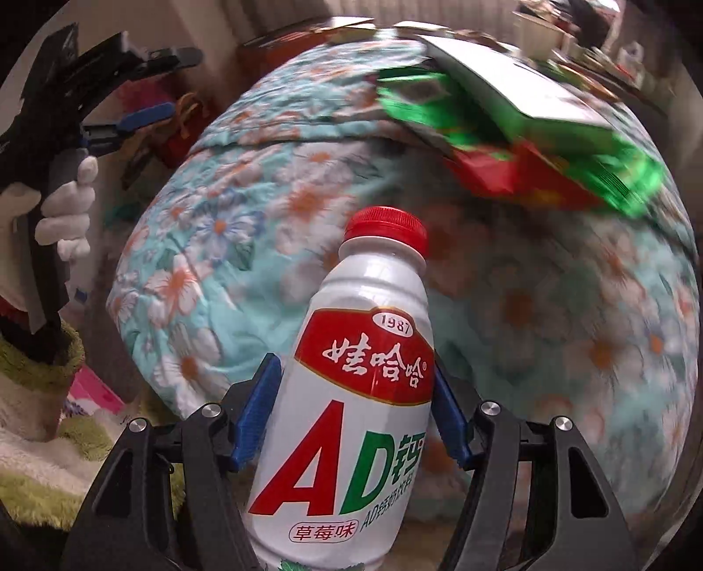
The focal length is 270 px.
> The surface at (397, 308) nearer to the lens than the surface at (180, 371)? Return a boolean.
true
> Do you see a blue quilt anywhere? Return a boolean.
true
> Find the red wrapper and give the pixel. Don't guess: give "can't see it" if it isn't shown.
(497, 171)
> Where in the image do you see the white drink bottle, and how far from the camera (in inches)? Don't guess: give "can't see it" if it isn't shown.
(352, 395), 3.0 in
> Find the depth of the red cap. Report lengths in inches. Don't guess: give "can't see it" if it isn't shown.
4.3 in
